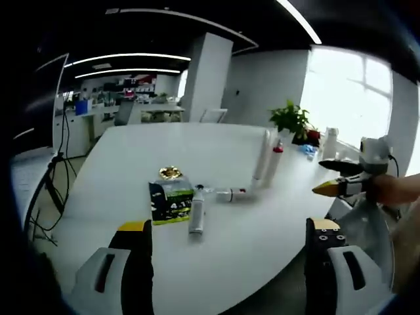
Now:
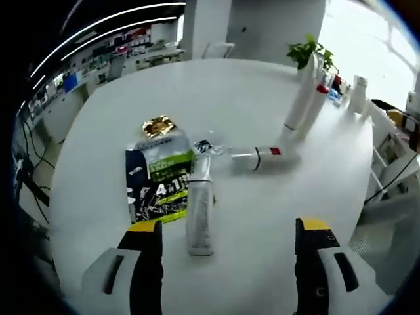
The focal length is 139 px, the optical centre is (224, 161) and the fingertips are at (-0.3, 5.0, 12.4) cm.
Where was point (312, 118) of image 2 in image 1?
[272, 171]
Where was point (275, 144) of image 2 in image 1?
[243, 187]
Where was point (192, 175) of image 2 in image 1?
[195, 198]
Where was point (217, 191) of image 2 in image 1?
[207, 210]
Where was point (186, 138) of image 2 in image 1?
[189, 182]
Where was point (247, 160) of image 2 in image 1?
[225, 195]
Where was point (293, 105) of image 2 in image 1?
[257, 163]
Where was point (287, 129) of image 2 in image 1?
[254, 179]
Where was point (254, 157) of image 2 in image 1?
[229, 193]
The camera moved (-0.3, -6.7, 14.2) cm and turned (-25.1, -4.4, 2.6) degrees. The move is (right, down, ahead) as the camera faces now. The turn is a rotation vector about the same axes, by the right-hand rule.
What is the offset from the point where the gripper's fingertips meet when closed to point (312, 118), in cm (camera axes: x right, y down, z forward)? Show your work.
Same point in image 1: (272, 171)
Lens distortion: too large to triangulate
Depth ~ 24.0 cm
Right of the camera ~ 18.4 cm
Down from the camera ~ -9.0 cm
From the fingertips = (right, down, depth) - fingertips = (18.4, -9.0, 24.0) - (-0.3, 5.0, 12.4) = (18.7, -14.0, 11.6) cm
If I closed now, would that point be between the fingertips? no
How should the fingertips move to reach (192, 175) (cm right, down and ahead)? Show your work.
Same point in image 1: (195, 198)
Lens distortion: small
Without the rotation = (195, 198) rotated by (25.1, 4.4, -2.6) degrees = (207, 137)
Parallax in y = 137 - 175 = -38 px
Pixels from centre = 137 - 161 = -24 px
Depth = (focal length * move down - pixels from centre * move ahead) / parallax = (139 * (-6.7) - (-24) * 14.2) / (-38) = (-931.3 - (-340.8)) / (-38) = -590.5 / (-38) = 15.5 cm
Right of the camera = (x - centre x) * depth / focal length = (192 - 224) * 15.5 / 139 = -3.6 cm
Down from the camera = (y - centre y) * depth / focal length = (175 - 161) * 15.5 / 139 = 1.6 cm
From the fingertips = (right, down, depth) - fingertips = (-3.6, 1.6, 15.5) - (-0.3, 5.0, 12.4) = (-3.3, -3.4, 3.1) cm
If I closed now, would that point be between the fingertips? no
